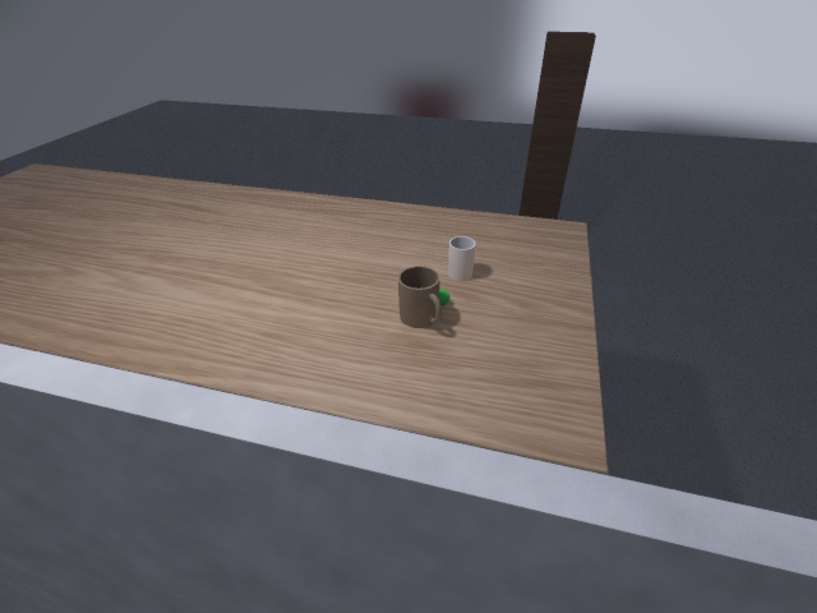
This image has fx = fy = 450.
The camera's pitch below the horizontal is 38 deg.
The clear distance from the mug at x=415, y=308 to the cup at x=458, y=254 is 3.9 in.
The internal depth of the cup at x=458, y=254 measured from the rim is 2.8 in.
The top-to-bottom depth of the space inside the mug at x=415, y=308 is 3.3 in.
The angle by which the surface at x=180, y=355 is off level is 0 deg.
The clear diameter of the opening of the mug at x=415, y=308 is 2.6 in.
